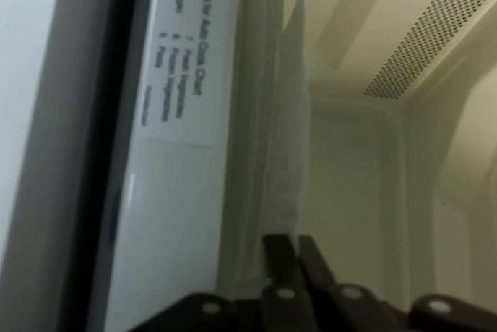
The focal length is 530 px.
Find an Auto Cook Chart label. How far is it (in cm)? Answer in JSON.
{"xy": [192, 37], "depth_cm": 17.4}
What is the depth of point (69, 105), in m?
0.139
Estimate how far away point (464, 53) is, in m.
0.403
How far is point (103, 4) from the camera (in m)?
0.168
